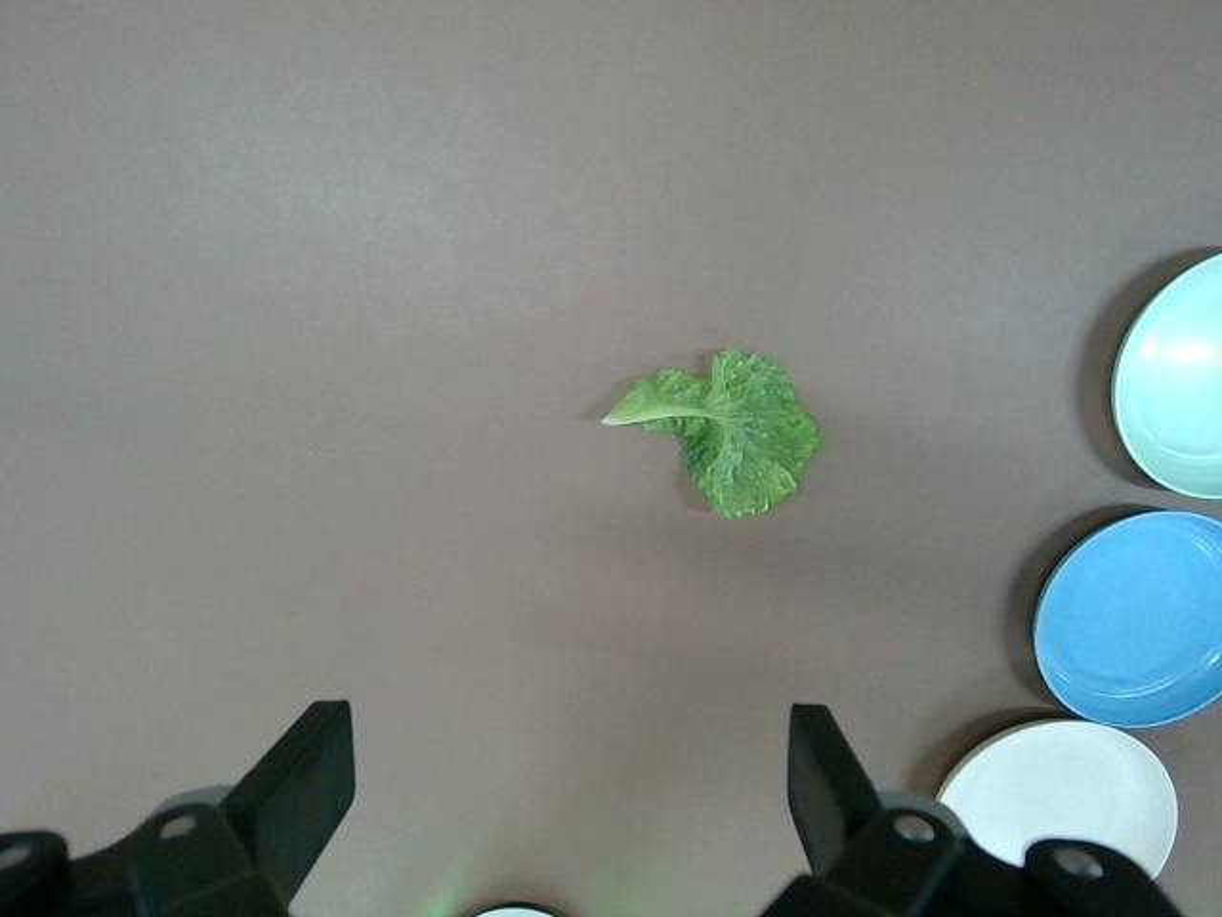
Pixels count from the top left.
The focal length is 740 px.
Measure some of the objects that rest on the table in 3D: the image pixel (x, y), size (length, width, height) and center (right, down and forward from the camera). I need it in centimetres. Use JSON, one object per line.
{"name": "green lettuce leaf", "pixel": [747, 440], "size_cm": [15.1, 11.6, 2.3], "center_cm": [9.2, -3.0, 59.0]}

